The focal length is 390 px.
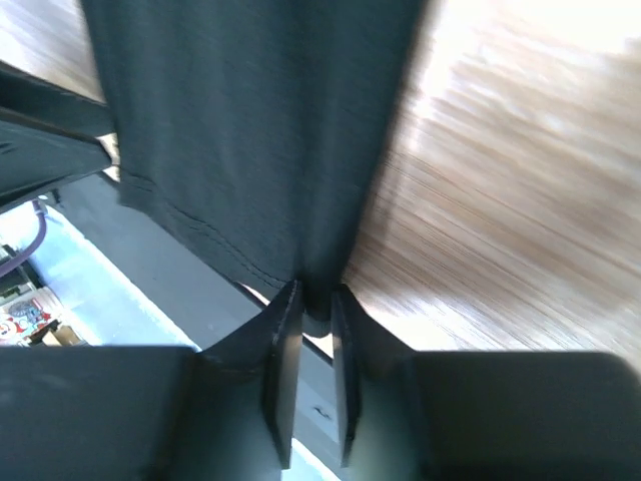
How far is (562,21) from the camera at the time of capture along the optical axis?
0.236 feet

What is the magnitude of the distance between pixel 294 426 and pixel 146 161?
0.187m

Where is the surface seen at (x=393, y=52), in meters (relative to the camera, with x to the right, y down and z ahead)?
(0.017, -0.045, 0.094)

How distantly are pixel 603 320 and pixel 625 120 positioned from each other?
5.0 cm

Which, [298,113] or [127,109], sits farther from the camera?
[127,109]

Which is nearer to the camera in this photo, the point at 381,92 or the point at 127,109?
the point at 381,92

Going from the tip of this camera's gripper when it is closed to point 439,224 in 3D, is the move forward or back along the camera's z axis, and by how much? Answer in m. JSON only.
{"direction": "back", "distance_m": 0.036}

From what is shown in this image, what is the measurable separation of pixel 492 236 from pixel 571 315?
28 mm

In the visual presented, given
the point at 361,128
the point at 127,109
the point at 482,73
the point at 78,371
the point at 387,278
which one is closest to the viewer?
the point at 78,371

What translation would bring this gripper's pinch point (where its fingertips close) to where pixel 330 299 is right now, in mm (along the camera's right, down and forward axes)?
(6, 6, 8)

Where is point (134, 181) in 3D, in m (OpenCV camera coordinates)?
(-0.104, -0.032, 0.216)

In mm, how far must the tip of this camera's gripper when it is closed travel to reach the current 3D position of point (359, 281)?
17

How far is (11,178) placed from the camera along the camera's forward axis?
0.177 metres

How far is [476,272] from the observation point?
0.113 m

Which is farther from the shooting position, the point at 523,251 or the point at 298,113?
the point at 298,113

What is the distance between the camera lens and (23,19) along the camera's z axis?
0.225 meters

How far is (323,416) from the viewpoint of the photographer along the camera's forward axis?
225 mm

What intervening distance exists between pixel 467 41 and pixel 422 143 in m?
0.027

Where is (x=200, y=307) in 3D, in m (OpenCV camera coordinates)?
(-0.079, 0.043, 0.254)

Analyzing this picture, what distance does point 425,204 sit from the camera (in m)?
0.113

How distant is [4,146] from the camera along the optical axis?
0.547 feet

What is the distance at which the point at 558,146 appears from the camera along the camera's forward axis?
8.3 centimetres

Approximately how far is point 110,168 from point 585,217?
0.251m

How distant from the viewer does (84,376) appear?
0.033m

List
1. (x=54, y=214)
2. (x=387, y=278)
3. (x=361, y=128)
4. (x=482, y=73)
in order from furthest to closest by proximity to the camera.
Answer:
1. (x=54, y=214)
2. (x=387, y=278)
3. (x=361, y=128)
4. (x=482, y=73)

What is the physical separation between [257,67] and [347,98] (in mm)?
34

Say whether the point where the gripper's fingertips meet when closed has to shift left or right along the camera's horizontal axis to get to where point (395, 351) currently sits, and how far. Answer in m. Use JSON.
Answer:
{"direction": "right", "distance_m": 0.018}
